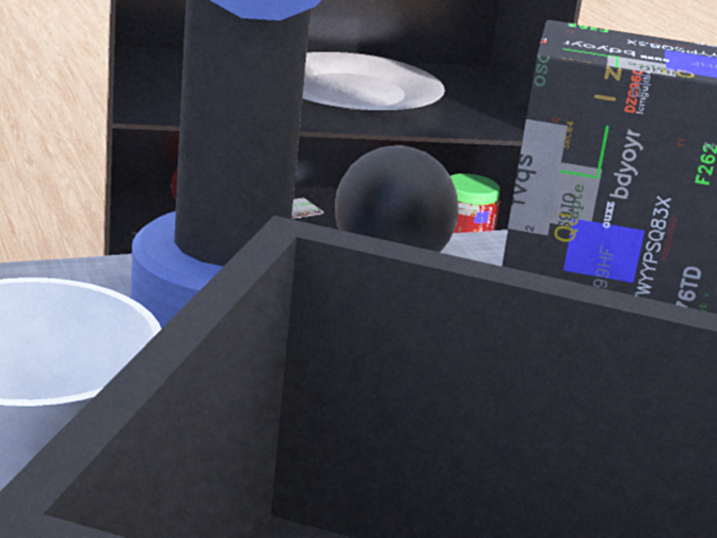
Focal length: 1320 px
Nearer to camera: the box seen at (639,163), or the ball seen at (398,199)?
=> The box
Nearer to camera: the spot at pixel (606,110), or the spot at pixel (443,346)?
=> The spot at pixel (443,346)
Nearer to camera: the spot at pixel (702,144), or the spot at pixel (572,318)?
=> The spot at pixel (572,318)
